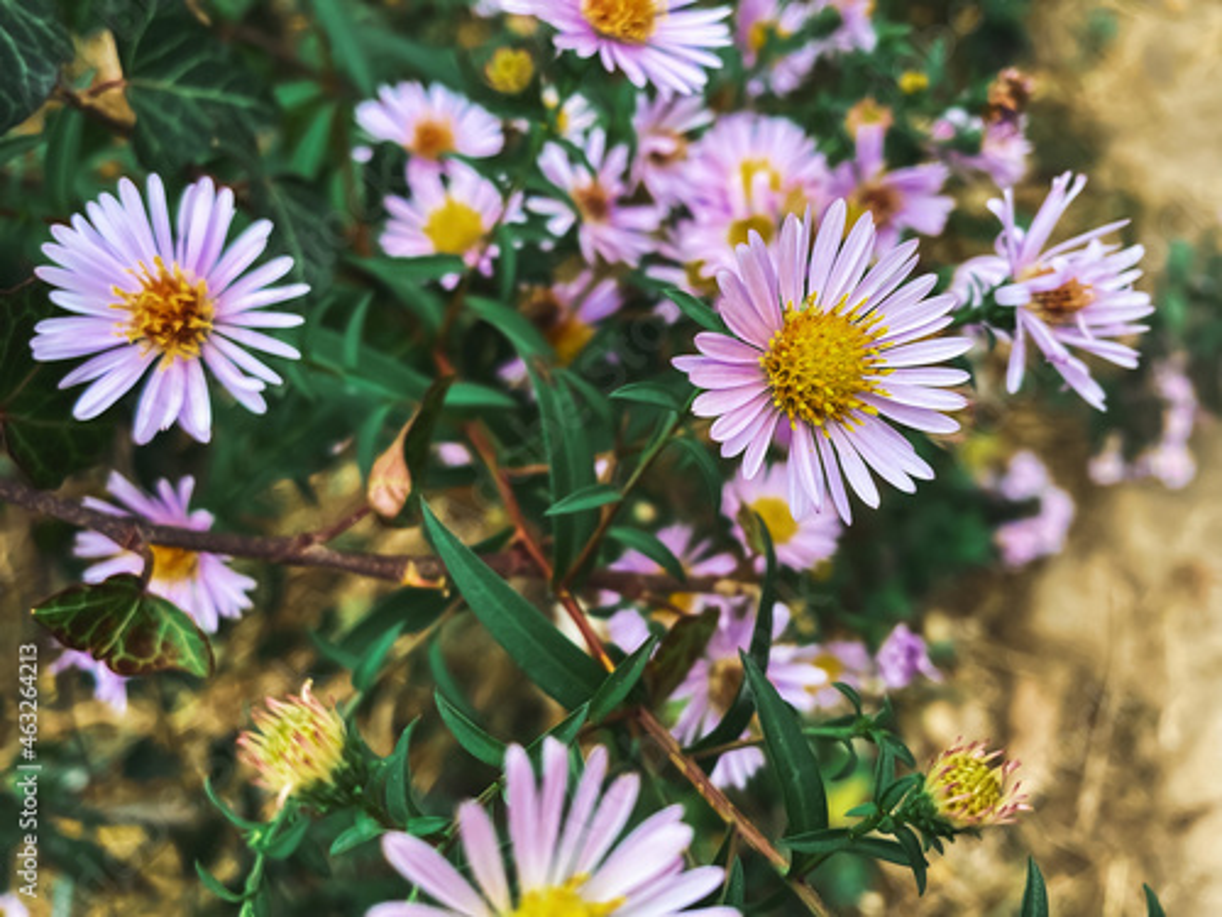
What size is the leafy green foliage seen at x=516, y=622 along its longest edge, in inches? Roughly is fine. 1 in.
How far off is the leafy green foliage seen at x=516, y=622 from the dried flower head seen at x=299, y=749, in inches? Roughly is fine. 1 in.
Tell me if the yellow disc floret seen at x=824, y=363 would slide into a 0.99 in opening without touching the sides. Yep.
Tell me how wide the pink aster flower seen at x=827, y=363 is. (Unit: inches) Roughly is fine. 1 in.
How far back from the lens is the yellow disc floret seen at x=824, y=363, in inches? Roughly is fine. 5 in.
